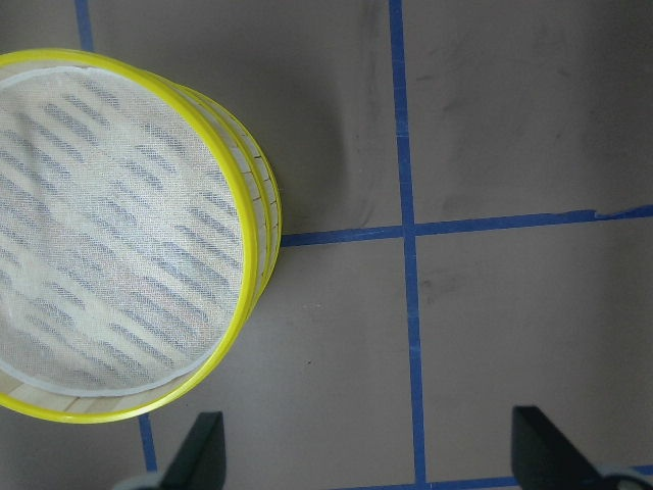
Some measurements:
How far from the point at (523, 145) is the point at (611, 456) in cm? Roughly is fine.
29 cm.
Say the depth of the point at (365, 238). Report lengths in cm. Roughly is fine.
39 cm.
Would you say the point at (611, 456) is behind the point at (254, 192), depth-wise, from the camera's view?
Yes.
